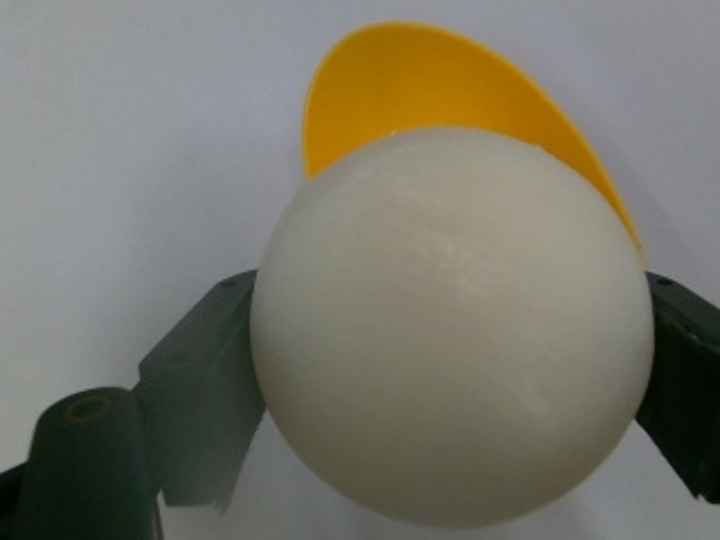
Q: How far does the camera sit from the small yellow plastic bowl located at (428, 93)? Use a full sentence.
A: The distance between the lens and the small yellow plastic bowl located at (428, 93) is 15.4 centimeters.
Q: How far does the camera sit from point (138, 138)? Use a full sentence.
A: The distance between the lens and point (138, 138) is 20.8 centimeters.
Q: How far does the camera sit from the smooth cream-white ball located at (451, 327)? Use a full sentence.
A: The distance between the lens and the smooth cream-white ball located at (451, 327) is 6.6 centimeters.
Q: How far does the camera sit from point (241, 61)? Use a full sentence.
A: The distance between the lens and point (241, 61) is 20.8 centimeters.
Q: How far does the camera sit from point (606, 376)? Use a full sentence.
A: The distance between the lens and point (606, 376) is 6.8 centimeters.
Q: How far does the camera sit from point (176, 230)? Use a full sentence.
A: The distance between the lens and point (176, 230) is 19.9 centimeters.
